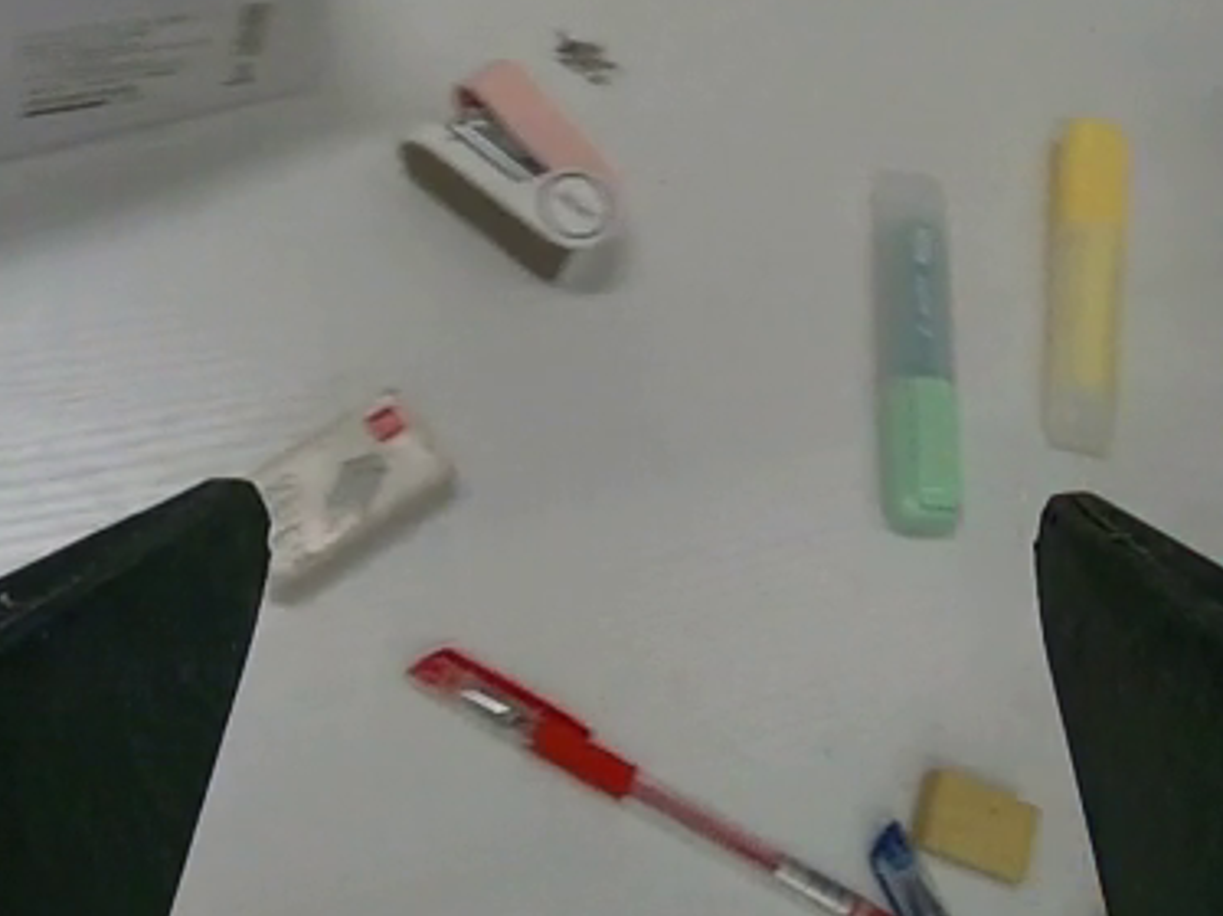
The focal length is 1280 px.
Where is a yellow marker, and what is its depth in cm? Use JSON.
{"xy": [1090, 158], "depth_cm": 44.0}
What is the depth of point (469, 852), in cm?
32.6
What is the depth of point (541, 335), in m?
0.379
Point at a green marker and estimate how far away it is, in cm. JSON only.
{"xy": [917, 371], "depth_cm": 39.6}
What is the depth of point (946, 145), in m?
0.444
